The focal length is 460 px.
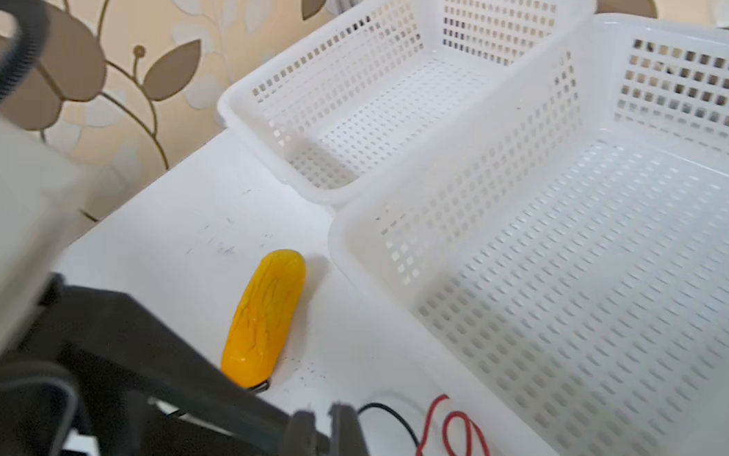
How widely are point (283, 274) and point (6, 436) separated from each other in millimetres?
326

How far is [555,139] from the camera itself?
1.523 feet

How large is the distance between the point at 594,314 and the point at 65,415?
0.36 m

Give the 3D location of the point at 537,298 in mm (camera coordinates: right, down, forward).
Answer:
(136, 49, 395)

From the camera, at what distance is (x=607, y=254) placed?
0.40 m

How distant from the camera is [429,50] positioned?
25.17 inches

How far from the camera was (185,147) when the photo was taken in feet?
2.35

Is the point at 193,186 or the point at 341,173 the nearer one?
the point at 341,173

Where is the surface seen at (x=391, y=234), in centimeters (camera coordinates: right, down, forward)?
(2.1, 0.3, 38.5)

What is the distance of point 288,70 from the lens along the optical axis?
55.0 cm

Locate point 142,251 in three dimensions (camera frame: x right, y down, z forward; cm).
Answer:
(-26.8, 2.5, 54.3)

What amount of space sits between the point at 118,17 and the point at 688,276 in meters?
0.67

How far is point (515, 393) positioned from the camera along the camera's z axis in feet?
1.17

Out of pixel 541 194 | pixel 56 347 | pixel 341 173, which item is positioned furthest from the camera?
pixel 341 173

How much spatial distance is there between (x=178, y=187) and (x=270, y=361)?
0.31 metres

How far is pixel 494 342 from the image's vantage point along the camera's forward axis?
381mm

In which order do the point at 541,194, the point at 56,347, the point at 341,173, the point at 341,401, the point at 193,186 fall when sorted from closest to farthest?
1. the point at 56,347
2. the point at 341,401
3. the point at 541,194
4. the point at 341,173
5. the point at 193,186

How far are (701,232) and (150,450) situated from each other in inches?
16.53

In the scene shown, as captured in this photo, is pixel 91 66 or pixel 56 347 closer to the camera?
pixel 56 347

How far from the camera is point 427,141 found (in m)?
0.38

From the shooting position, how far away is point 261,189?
56.1cm

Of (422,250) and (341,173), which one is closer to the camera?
(422,250)

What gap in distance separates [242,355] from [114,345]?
270 mm
